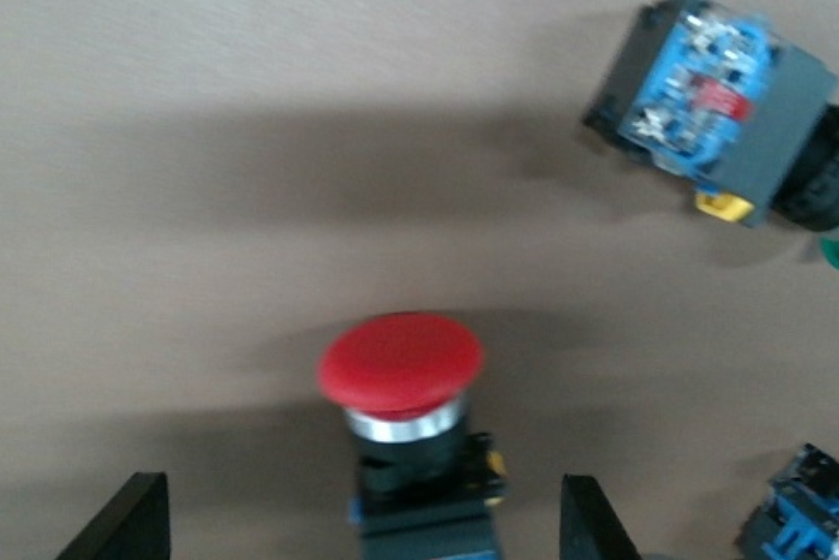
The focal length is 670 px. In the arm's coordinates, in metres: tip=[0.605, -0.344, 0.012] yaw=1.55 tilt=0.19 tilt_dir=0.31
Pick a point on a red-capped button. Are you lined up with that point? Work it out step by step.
Red-capped button: pixel (397, 366)
Going straight down, the gripper lands at: (366, 489)
Gap right in the image ≈ 0.008 m
Gap up in the image ≈ 0.035 m
Image right, in the arm's axes = (cos(yaw), sin(yaw)) = (cos(1.55), sin(1.55)) = (0.021, 1.000)
Image up, in the arm's axes = (-sin(yaw), cos(yaw)) = (-1.000, 0.021)
Move = gap right × image right + gap up × image up = 0.008 × (0.021, 1.000) + 0.035 × (-1.000, 0.021) = (-0.035, 0.009) m
New position = tip + move = (0.605, -0.344) + (-0.035, 0.009) = (0.570, -0.335) m
Length of the move = √((-0.035)² + 0.009²) = 0.036 m
Lined up (within 0.02 m)? 0.036 ≥ 0.02, so no
